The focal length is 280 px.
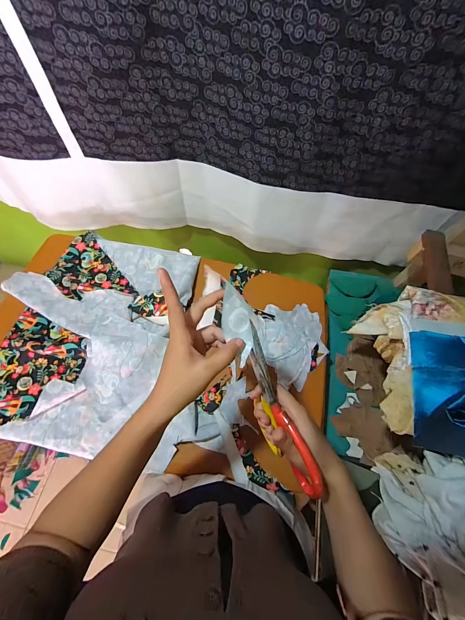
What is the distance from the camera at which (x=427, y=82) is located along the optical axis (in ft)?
1.43

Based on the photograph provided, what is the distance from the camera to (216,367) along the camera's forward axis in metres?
0.28

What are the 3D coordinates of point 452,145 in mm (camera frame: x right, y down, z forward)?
(404, -302, 509)

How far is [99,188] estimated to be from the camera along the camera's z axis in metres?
0.74

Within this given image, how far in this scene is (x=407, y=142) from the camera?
0.52 m

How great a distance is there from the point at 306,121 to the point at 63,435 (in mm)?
748

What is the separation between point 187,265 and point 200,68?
37.9cm

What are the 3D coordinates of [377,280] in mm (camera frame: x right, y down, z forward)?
(437, -87, 833)

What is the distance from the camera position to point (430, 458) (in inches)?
15.84

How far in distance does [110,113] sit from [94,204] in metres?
0.28

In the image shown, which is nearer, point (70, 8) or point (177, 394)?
point (177, 394)

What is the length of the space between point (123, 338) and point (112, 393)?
4.43 inches

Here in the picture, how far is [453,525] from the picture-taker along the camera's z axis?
342mm

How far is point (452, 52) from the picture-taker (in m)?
0.40

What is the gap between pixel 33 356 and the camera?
0.58 metres

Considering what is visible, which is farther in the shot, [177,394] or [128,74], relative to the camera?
[128,74]

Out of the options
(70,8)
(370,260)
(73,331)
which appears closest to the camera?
(70,8)

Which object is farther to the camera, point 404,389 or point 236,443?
point 236,443

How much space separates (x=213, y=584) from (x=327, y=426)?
0.53 meters

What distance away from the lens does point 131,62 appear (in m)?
0.48

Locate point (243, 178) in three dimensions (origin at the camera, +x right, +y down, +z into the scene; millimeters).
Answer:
(26, -310, 653)

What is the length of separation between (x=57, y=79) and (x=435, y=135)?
2.283 feet

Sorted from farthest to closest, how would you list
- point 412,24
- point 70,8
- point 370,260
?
point 370,260 → point 70,8 → point 412,24
